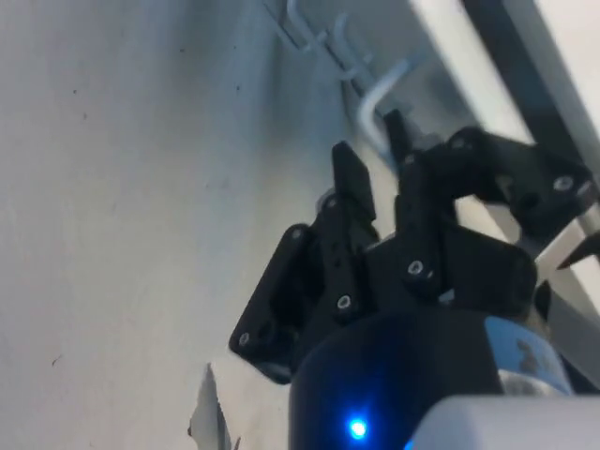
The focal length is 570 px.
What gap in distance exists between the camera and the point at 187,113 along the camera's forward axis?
1.585 ft

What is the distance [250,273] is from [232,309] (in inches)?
1.89

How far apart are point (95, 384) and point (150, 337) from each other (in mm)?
76

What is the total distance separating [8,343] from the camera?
53.5cm

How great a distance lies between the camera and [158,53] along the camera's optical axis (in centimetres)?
45.3

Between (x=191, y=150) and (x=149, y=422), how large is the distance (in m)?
0.325

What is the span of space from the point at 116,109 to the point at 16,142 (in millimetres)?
81

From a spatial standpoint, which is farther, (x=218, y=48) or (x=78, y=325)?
(x=78, y=325)

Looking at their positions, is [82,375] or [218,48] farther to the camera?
[82,375]

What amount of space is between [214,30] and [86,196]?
17.6 centimetres

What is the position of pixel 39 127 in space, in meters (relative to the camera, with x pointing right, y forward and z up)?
(-0.206, 0.452, 0.084)

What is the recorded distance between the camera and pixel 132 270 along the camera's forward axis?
541 millimetres

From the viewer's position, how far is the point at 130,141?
1.574 ft

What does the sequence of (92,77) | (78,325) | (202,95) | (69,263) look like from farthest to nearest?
(78,325) > (69,263) > (202,95) > (92,77)

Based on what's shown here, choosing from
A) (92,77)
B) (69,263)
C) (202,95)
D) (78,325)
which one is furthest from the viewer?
(78,325)

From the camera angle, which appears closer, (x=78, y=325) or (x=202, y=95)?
(x=202, y=95)

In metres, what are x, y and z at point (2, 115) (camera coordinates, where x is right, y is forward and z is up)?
(-0.229, 0.439, 0.091)

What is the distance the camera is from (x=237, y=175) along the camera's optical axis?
0.525m

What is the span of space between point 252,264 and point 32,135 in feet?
0.767

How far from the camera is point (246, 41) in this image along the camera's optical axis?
18.43 inches

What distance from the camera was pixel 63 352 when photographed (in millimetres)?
561

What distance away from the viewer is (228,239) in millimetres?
557

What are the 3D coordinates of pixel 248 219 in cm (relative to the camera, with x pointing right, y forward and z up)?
(-5.2, 55.3, 1.5)
